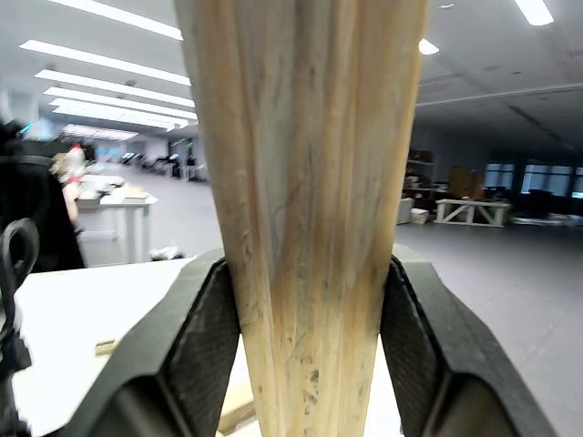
How far apart, point to point, are pixel (280, 334) and pixel (371, 207)?
a: 0.046 m b: 0.074 m
Answer: a: 0.046 m
Roughly how far is pixel (366, 172) from pixel (256, 229) in the actual scene?
a: 0.085 m b: 0.143 m c: 0.030 m d: 0.050 m
Answer: c: 0.030 m
What's the z-distance of pixel (280, 334) from the camera?
a: 0.172 m b: 0.082 m
Answer: b: 0.082 m
What depth would a depth sensor at the camera report for pixel (252, 271)?
a: 0.133 m b: 0.074 m
Answer: b: 0.074 m
How distant is pixel (252, 271) from pixel (159, 306)?
a: 0.013 m b: 0.023 m
Answer: b: 0.023 m
Compute the depth of pixel (371, 207) in camera coordinates.
a: 0.066 m b: 0.195 m c: 0.136 m d: 0.094 m
Answer: a: 0.066 m
